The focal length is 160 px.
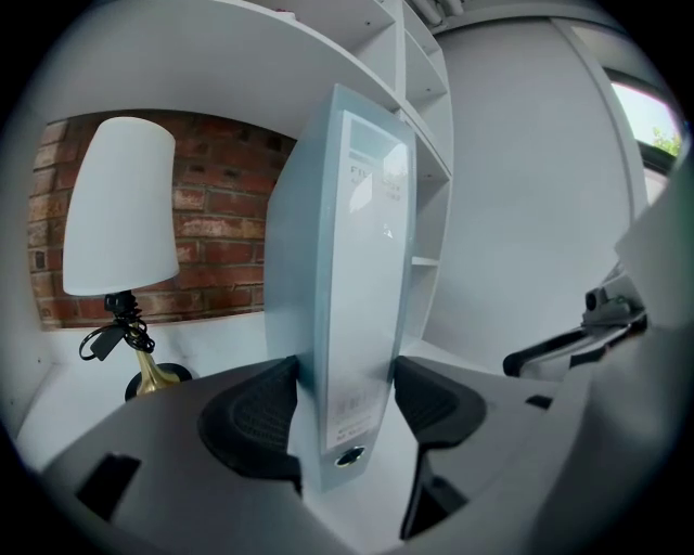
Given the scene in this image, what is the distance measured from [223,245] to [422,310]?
0.560 m

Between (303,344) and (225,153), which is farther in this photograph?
(225,153)

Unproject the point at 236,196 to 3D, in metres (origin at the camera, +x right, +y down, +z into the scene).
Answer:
(-0.258, -0.190, 0.323)

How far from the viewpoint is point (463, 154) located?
0.363m

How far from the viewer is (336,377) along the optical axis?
0.067 m

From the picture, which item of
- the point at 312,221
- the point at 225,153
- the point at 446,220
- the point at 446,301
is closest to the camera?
the point at 312,221

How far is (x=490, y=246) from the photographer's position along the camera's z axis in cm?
35.0

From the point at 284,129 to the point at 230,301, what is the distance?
0.432m

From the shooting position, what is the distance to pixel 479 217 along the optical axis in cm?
36.4

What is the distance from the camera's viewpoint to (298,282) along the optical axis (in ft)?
0.257

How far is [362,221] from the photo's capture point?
0.063m

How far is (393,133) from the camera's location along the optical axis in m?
0.063

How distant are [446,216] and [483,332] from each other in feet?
1.105

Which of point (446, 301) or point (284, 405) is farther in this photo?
point (446, 301)

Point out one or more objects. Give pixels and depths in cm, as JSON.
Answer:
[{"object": "binder", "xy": [348, 271], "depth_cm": 6.4}]

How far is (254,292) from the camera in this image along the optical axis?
40.8 cm

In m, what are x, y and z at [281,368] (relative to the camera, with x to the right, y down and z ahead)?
(-0.032, 0.046, 0.073)

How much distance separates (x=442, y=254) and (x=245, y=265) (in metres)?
0.541
